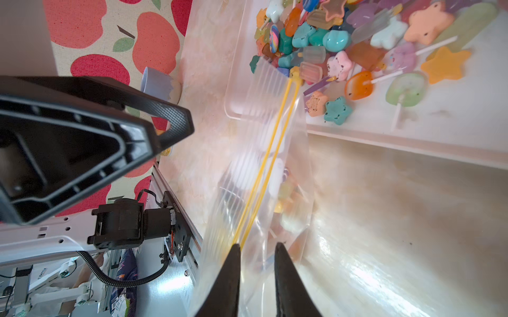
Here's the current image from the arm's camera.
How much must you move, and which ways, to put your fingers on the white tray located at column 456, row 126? 12.5 cm right / 5.2 cm up / 4.5 cm forward
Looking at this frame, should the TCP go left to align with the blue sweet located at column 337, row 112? no
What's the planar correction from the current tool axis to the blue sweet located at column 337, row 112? 7.1 cm right / 4.8 cm up
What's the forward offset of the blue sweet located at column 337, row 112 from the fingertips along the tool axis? 9.3 cm
